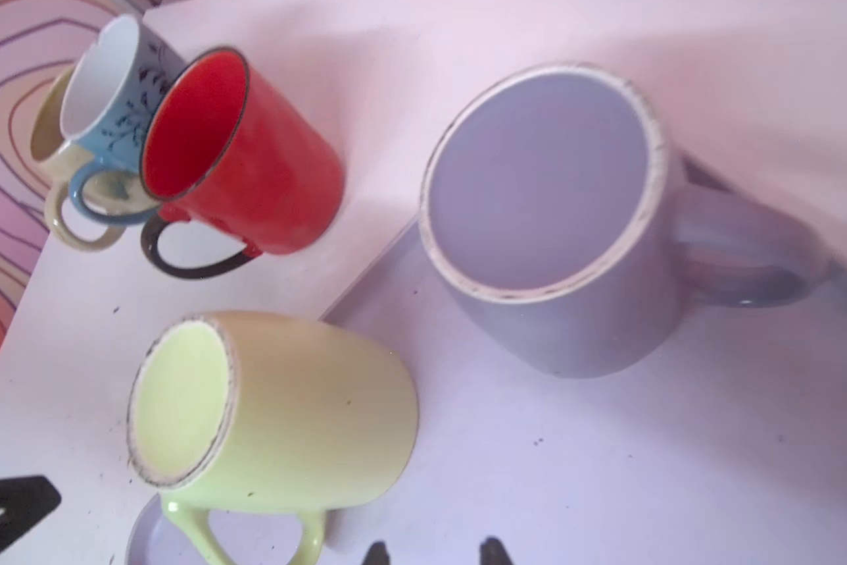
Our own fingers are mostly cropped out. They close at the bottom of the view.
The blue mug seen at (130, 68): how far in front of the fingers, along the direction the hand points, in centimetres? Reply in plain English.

For the fingertips to be even with the blue mug seen at (130, 68), the arm must advance 22.5 cm.

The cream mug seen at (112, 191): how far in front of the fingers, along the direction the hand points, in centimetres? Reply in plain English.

For the fingertips to be even with the cream mug seen at (112, 191), the arm must advance 28.8 cm.

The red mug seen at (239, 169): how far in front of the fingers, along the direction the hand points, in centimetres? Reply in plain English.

For the fingertips to be even with the red mug seen at (239, 169), the arm must advance 17.4 cm.

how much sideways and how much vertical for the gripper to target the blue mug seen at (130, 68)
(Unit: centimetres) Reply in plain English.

Depth aside, aligning with the blue mug seen at (130, 68) needs a move of 16.6 cm to the left and 9.1 cm up.

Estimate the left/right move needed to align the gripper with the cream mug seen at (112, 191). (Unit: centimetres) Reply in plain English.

Measured sideways from the fingers, the position of the cream mug seen at (112, 191) is 24.1 cm to the left.

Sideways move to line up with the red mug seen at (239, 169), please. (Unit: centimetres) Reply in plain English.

The left-right offset of the red mug seen at (239, 169) with respect to the end effector is 9.4 cm to the left.

